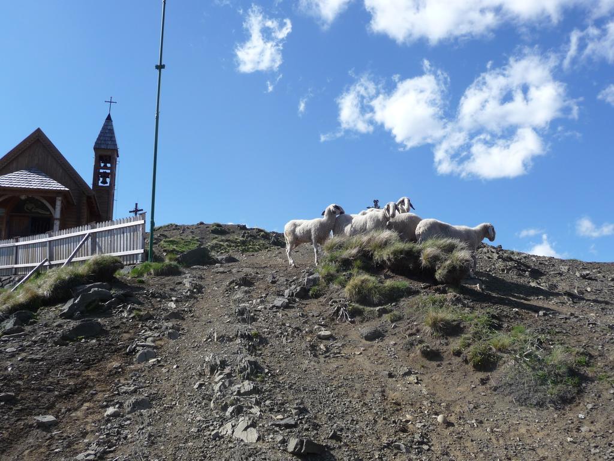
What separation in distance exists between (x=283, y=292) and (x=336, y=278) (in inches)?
54.1

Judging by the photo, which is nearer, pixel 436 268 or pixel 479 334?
pixel 479 334

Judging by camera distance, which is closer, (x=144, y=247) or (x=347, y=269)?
(x=347, y=269)

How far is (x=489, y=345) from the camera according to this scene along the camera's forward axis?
8.70m

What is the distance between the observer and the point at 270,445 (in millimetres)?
6453

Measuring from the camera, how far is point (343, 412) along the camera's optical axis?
7504 millimetres

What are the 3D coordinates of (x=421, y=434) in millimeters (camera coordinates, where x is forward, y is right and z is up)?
(7039, 1566, -2785)

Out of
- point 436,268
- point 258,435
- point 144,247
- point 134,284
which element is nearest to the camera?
point 258,435

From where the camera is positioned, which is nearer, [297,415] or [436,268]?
[297,415]

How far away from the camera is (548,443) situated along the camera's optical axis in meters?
6.66

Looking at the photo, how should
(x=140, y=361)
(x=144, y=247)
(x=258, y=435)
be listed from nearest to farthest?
1. (x=258, y=435)
2. (x=140, y=361)
3. (x=144, y=247)

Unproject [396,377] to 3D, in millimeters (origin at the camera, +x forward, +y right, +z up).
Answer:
(8578, 1490, -2447)

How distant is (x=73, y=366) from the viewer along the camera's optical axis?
9.04m

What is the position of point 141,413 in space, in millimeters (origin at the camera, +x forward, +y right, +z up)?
(7449, -2393, -2644)

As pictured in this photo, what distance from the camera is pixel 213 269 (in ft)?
56.8

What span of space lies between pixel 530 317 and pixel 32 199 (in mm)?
26194

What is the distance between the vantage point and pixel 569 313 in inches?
427

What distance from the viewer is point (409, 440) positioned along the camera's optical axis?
6.92 m

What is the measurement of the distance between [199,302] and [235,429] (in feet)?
21.2

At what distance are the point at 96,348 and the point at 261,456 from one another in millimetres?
4966

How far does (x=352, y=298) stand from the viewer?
11609 mm

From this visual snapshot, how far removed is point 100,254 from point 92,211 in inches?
690

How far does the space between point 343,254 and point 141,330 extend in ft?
17.8
